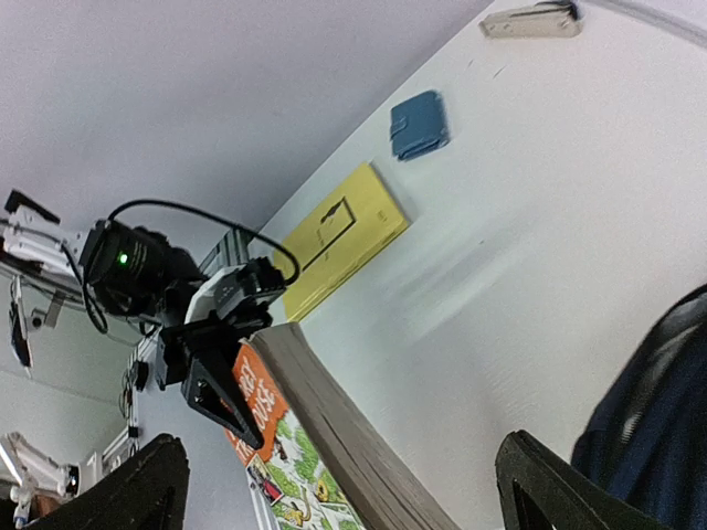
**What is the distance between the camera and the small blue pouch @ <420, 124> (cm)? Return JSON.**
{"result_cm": 48.9}

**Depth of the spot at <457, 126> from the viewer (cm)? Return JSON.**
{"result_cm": 47.1}

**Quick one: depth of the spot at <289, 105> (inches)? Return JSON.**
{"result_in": 23.3}

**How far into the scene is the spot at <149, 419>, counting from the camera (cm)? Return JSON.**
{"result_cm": 73.4}

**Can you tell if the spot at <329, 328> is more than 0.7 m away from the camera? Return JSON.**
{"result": false}

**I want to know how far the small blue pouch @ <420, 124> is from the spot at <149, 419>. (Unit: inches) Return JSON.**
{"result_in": 31.6}

